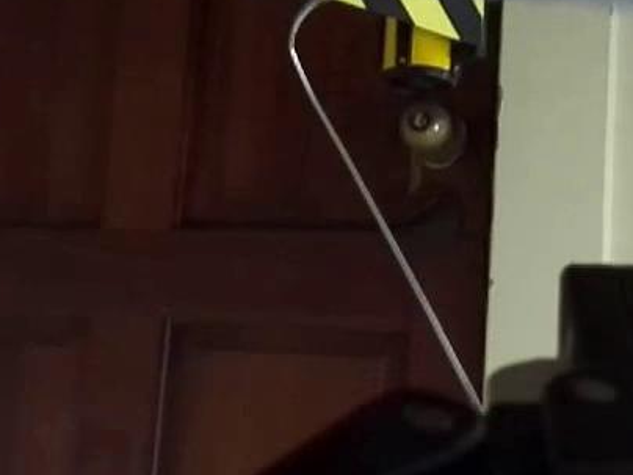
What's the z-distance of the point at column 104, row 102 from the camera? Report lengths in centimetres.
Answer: Roughly 141.3 centimetres
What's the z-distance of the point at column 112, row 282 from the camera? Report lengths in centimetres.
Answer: Roughly 136.1 centimetres
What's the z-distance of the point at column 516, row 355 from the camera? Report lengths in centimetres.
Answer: Roughly 112.3 centimetres
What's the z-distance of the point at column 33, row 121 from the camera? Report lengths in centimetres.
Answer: Roughly 145.7 centimetres
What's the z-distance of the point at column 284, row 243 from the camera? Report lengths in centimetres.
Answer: Roughly 126.7 centimetres
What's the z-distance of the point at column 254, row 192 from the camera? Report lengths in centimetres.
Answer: Roughly 129.7 centimetres
